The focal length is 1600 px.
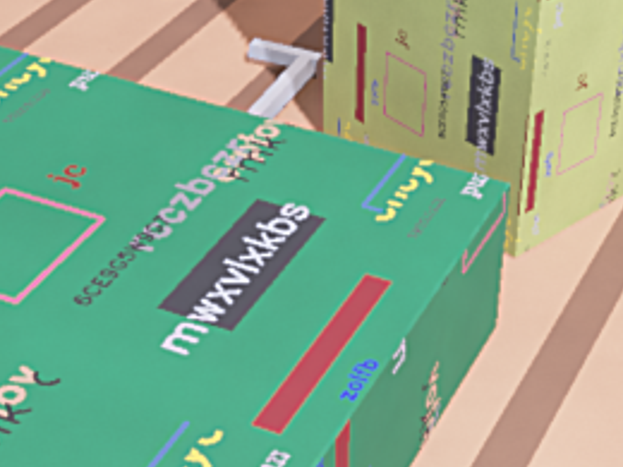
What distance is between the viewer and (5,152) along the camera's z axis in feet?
1.464

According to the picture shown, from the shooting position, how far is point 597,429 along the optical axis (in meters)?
0.432

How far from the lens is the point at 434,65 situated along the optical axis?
1.600 ft

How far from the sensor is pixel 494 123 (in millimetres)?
477

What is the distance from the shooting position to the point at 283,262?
0.406 metres

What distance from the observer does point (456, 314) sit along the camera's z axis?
1.382ft

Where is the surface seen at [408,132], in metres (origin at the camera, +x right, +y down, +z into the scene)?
(0.031, -0.032, 0.511)

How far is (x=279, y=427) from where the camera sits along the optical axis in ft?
1.170

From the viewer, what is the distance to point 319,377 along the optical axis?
0.370 m

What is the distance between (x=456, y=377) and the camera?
43.9 centimetres
